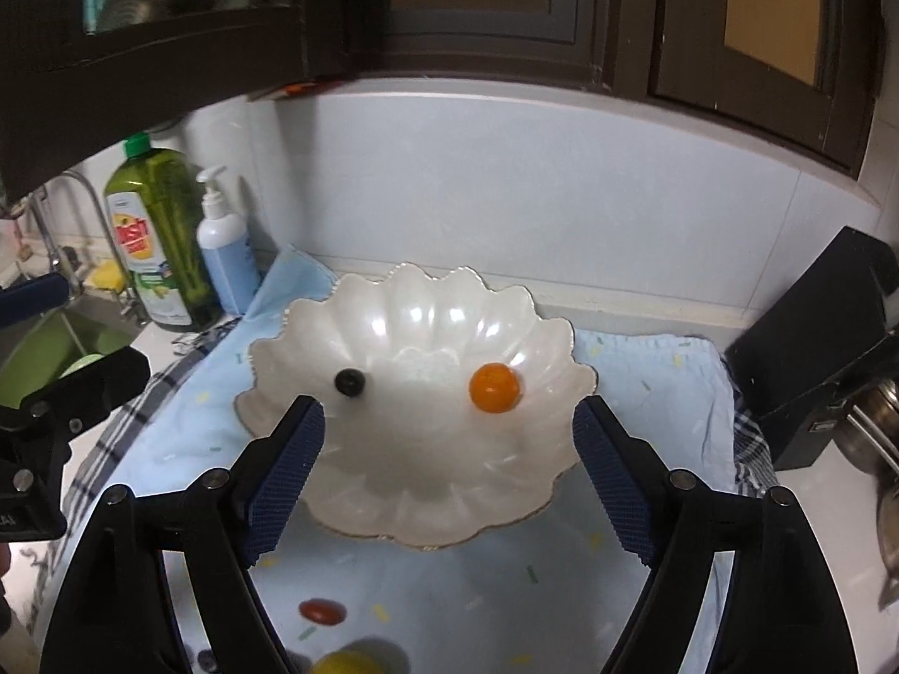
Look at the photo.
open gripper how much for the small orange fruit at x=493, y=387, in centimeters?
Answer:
4.4cm.
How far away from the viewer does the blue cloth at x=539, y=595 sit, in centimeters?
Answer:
20.1cm.
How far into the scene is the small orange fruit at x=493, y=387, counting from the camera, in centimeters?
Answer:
31.6cm.
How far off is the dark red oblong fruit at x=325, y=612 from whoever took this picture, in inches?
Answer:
7.1in.
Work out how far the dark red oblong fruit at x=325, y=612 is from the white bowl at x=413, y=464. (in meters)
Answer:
0.140m.
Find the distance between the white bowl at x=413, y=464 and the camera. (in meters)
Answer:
0.289m.
